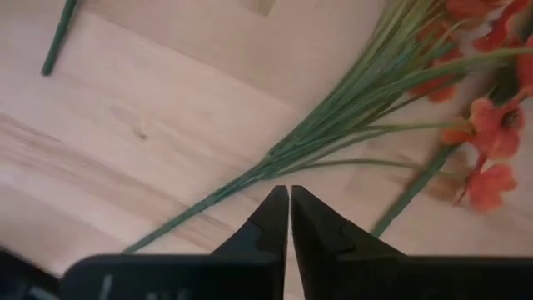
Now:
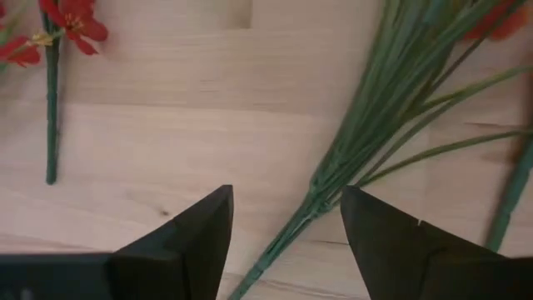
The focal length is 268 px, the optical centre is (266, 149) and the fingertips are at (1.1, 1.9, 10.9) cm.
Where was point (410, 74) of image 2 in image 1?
[364, 101]
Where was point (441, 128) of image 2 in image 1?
[373, 147]
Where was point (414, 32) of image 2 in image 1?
[377, 75]
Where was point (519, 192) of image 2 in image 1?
[402, 208]
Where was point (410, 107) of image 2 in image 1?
[357, 124]
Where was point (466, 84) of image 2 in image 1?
[396, 123]
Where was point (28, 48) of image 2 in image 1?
out of view
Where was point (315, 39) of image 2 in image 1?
[310, 48]
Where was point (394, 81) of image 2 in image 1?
[350, 103]
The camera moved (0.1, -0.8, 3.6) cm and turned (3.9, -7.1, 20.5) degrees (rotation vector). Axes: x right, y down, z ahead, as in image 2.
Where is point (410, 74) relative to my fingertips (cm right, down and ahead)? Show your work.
Match in image 1: (364, 101)
Lens distortion: small
Corrected for the turn = (364, 101) rotated by (-3.9, 7.1, -20.5) degrees = (380, 79)
Parallax in x = 380 − 410 = -30 px
Pixels from centre = 380 − 266 = 114 px
Depth = (focal length × move right − pixels from centre × move ahead) / parallax = (268 × 0.1 − 114 × 3.6) / (-30) = (26.8 − 410.4) / (-30) = -383.6 / (-30) = 12.8 cm
Right of the camera = (x − centre x) × depth / focal length = (410 − 266) × 12.8 / 268 = 6.9 cm
Down from the camera = (y − centre y) × depth / focal length = (74 − 149) × 12.8 / 268 = -3.6 cm
From the fingertips = (right, down, depth) − fingertips = (6.9, -3.6, 12.8) − (1.1, 1.9, 10.9) = (5.8, -5.5, 1.9) cm
If I closed now, would that point be between the fingertips? no
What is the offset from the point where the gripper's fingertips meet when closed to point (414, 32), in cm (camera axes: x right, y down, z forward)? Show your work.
Match in image 1: (377, 75)
Lens distortion: small
Corrected for the turn = (377, 75) rotated by (-3.9, 7.1, -20.5) degrees = (383, 50)
Parallax in x = 383 − 414 = -31 px
Pixels from centre = 383 − 266 = 117 px
Depth = (focal length × move right − pixels from centre × move ahead) / parallax = (268 × 0.1 − 117 × 3.6) / (-31) = (26.8 − 421.2) / (-31) = -394.4 / (-31) = 12.7 cm
Right of the camera = (x − centre x) × depth / focal length = (414 − 266) × 12.7 / 268 = 7.0 cm
Down from the camera = (y − centre y) × depth / focal length = (32 − 149) × 12.7 / 268 = -5.5 cm
From the fingertips = (right, down, depth) − fingertips = (7.0, -5.5, 12.7) − (1.1, 1.9, 10.9) = (5.9, -7.4, 1.8) cm
If I closed now, would that point be between the fingertips? no
